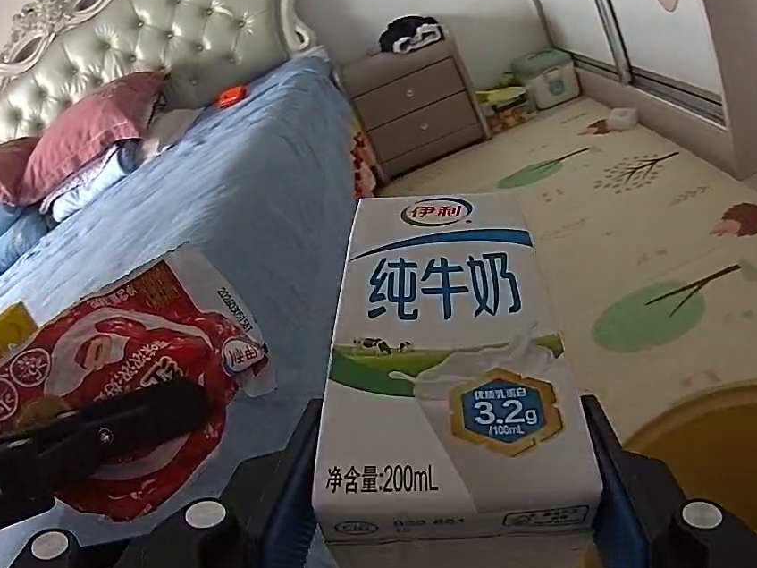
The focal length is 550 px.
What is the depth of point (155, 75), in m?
1.795
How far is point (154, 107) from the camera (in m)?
1.800
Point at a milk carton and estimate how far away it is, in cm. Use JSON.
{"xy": [458, 469], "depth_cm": 9.2}
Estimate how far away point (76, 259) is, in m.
0.782
